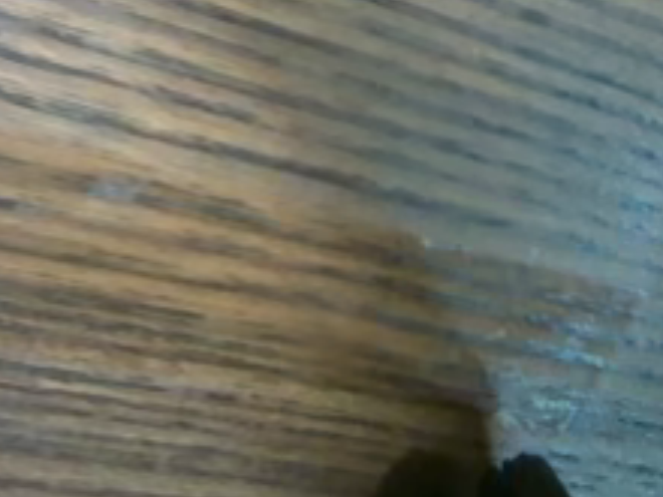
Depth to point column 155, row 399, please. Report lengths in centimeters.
about 9cm
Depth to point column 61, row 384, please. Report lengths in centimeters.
about 9cm
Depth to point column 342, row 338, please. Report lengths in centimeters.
about 9cm
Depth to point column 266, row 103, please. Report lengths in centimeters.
about 8cm
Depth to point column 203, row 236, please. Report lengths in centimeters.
about 9cm
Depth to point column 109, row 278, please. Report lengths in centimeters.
about 9cm
